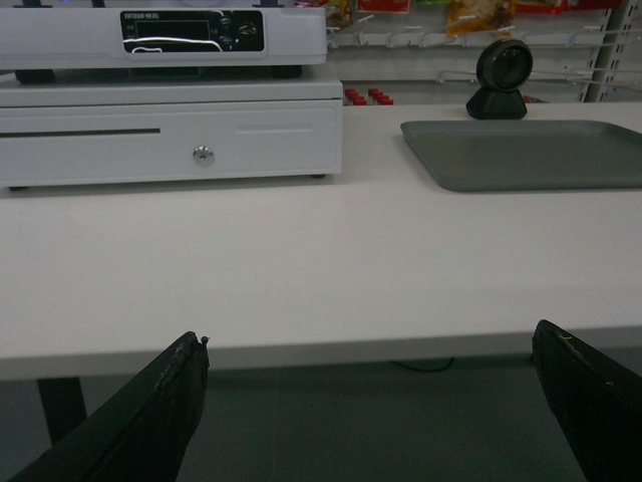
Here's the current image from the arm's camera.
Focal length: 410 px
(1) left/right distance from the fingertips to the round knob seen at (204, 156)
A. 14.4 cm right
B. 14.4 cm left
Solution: B
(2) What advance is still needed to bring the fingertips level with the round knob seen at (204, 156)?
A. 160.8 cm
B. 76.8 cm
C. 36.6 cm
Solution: C
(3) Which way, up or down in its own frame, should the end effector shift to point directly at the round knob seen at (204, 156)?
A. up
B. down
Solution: B
